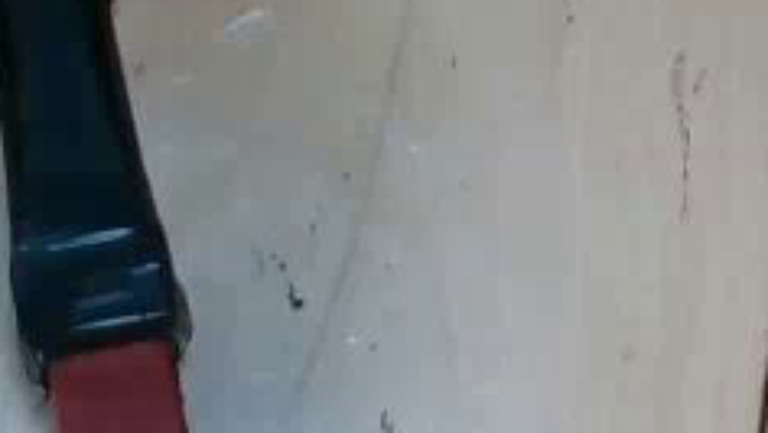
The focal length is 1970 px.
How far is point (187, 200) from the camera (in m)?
0.336
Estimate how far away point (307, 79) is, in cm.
34.4
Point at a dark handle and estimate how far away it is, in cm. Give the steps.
Location: (96, 281)
Edges: (6, 162), (133, 136)
Apparent size = sqrt((133 - 6)^2 + (162 - 136)^2) = 130 px
True size ≈ 2.1 cm
Distance from the camera = focal length * true size / apparent size = 1970 * 2.1 / 130 = 31.8 cm
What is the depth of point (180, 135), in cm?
34.0
